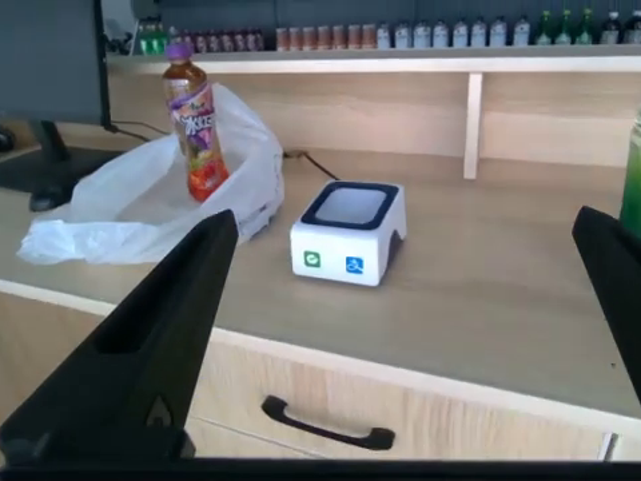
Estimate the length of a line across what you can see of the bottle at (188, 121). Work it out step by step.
Physical size ≈ 5.2 cm
Edge pixels: (174, 125), (213, 117)
Size in pixels = √((213 - 174)² + (125 - 117)²) = 40 px
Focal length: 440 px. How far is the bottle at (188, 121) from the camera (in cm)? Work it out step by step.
Depth = focal length · physical size / size in pixels = 440 · 5.2 / 40 = 57.2 cm
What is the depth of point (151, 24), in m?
2.106
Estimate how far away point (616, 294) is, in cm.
10.1
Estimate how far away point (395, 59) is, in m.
0.613
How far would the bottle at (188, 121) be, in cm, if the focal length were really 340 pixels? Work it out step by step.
Depth = focal length · physical size / size in pixels = 340 · 5.2 / 40 = 44.2 cm
